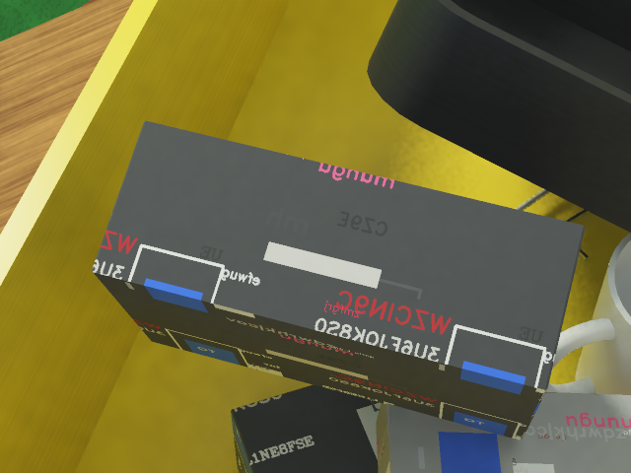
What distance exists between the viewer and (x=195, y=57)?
64.9 centimetres

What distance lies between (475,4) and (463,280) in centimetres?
26.3

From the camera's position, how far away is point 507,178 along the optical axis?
28.60 inches

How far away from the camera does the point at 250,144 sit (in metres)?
0.743

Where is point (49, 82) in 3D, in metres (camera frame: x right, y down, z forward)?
(-0.165, -0.096, 0.779)

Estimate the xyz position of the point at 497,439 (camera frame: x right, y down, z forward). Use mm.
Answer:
(76, 85, 524)

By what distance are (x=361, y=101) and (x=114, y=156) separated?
0.235 m

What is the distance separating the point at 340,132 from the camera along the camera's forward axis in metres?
0.749

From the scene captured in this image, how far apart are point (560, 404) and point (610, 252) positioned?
178mm

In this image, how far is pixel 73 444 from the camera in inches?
23.70

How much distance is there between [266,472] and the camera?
1.804 ft

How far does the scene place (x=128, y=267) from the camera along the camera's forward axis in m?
0.449

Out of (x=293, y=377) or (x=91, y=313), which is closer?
(x=293, y=377)

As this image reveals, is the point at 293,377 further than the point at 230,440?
No

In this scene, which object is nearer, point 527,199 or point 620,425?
point 620,425

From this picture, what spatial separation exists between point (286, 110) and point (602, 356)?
26.3 cm

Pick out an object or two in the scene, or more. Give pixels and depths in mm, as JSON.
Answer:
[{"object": "mug", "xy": [608, 333], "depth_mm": 569}]

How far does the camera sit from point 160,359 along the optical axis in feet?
2.142
